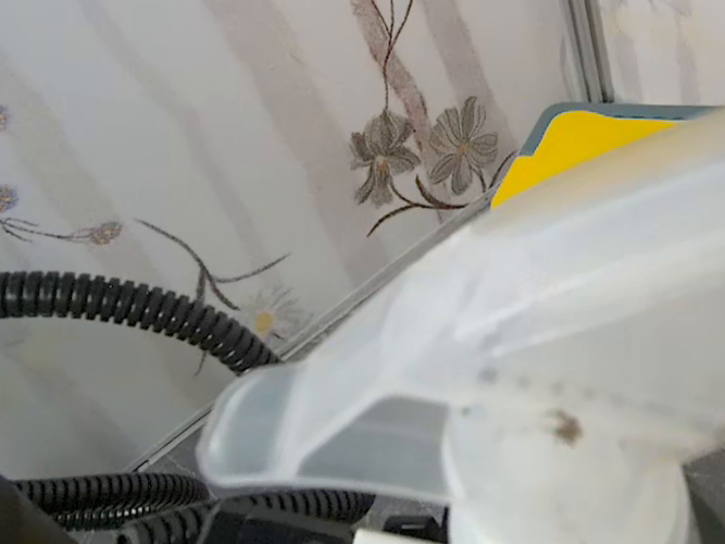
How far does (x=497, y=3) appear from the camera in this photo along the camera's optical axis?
797 millimetres

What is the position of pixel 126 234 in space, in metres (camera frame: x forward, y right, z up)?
(0.727, -0.200, 0.037)

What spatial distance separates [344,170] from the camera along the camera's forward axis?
79.8 centimetres

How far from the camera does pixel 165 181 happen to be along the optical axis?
0.720 m

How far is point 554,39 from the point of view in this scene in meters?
0.858

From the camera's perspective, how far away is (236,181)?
2.464 feet

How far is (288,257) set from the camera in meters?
0.811

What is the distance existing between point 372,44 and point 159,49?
202mm

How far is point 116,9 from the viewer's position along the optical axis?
0.639 metres

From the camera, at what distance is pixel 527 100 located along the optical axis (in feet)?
2.875

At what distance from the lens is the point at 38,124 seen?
25.76 inches

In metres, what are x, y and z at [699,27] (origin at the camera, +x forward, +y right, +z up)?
(0.708, 0.359, 0.242)

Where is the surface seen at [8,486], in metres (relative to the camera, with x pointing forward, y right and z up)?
(0.197, -0.076, -0.043)

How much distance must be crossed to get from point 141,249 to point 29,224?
3.54 inches
